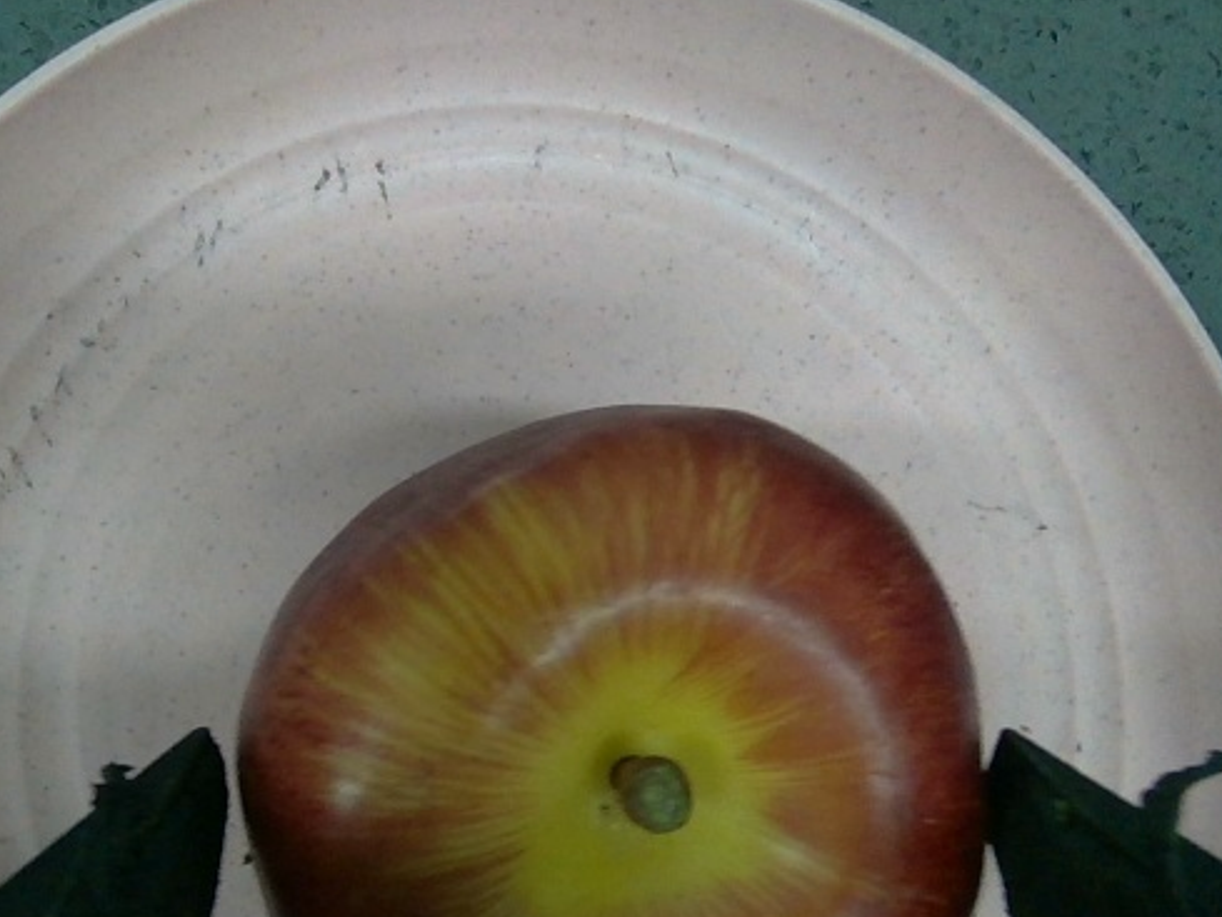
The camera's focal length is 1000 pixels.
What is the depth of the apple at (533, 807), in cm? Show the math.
Physical span ~ 6.8 cm
Endpoints: (261, 875), (974, 697)
Span in pixels = sqrt((974 - 261)**2 + (875 - 697)**2) = 735 px
Distance = focal length * physical span / span in pixels = 1000 * 6.8 / 735 = 9.3 cm
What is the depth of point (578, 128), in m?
0.165
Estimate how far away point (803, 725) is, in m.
0.088
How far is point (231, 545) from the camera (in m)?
0.154
